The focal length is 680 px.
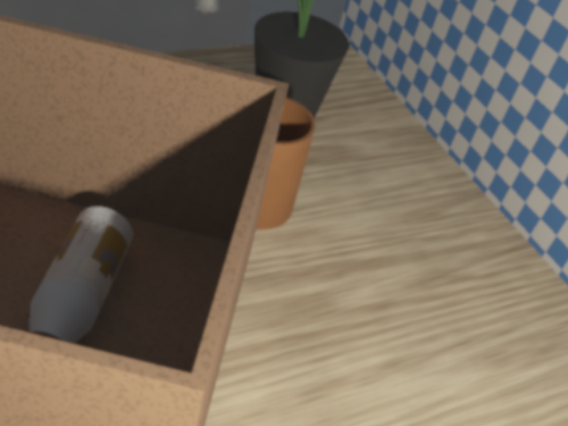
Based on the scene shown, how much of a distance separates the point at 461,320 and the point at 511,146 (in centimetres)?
19.4

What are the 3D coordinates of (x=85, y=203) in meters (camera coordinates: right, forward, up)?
(-0.175, 0.594, 0.009)

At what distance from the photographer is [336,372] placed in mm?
526

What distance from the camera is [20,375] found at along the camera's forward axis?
0.316 m

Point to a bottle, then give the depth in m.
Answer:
(81, 275), 0.484 m

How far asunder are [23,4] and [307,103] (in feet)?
1.805

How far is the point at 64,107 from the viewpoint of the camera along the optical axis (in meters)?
0.527

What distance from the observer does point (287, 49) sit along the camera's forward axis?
68.2 cm

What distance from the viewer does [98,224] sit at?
1.711 feet

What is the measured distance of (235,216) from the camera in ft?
1.893

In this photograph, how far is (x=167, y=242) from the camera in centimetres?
58.4

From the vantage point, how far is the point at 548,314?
2.010ft

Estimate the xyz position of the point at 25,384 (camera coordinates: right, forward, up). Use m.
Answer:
(-0.123, 0.321, -0.082)
